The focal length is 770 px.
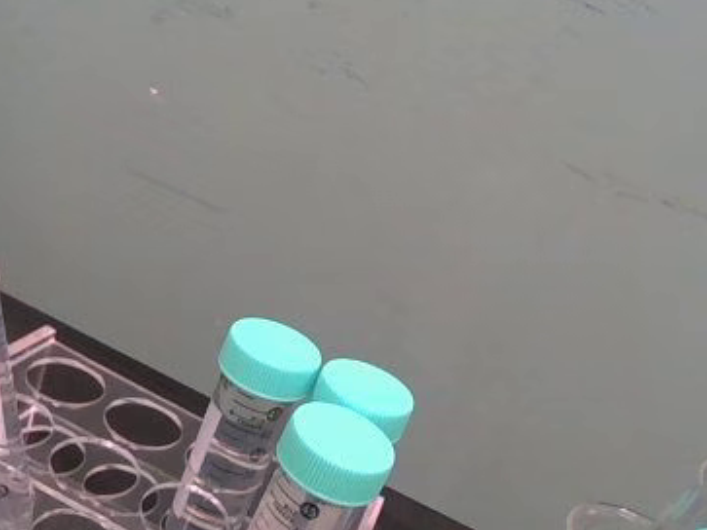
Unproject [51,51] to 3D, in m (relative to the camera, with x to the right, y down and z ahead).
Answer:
(-0.310, -0.219, 0.786)

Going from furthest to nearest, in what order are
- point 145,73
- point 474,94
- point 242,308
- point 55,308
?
point 55,308 > point 242,308 > point 145,73 > point 474,94

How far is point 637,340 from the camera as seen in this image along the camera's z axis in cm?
73.7

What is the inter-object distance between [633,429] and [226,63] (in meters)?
0.535

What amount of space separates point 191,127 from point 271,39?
4.71 inches

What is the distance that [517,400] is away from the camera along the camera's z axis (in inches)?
30.84

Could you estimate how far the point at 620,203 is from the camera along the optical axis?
0.707 meters

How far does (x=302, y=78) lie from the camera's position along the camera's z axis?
74.1cm

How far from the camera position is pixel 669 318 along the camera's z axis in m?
0.725

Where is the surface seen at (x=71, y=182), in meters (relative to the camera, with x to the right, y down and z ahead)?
(-0.307, -0.090, 0.823)

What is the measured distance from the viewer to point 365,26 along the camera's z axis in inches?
28.18

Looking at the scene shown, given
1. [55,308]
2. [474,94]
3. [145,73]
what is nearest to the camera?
[474,94]

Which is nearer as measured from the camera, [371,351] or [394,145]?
[394,145]

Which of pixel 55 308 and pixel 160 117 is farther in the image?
pixel 55 308

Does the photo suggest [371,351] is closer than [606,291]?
No

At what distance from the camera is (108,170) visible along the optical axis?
0.810m

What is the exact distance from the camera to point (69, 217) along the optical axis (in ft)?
2.742

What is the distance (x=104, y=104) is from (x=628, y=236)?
53.0cm

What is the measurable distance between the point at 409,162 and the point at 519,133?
102 millimetres

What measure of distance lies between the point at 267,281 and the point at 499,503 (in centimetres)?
34.6

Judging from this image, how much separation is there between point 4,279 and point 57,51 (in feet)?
0.906

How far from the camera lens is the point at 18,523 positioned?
264mm

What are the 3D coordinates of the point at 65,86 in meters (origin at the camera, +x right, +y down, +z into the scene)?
(-0.300, -0.185, 0.794)
